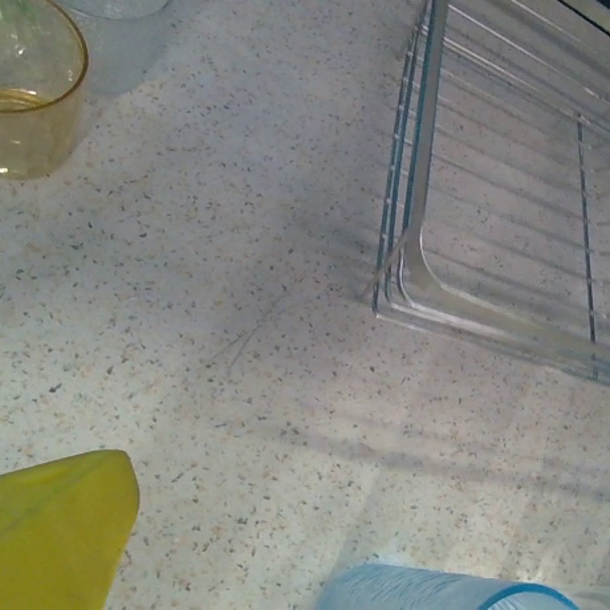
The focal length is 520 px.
Query: Under 370 mm from my fingertips to the blue cup? (yes/no)
Result: Yes
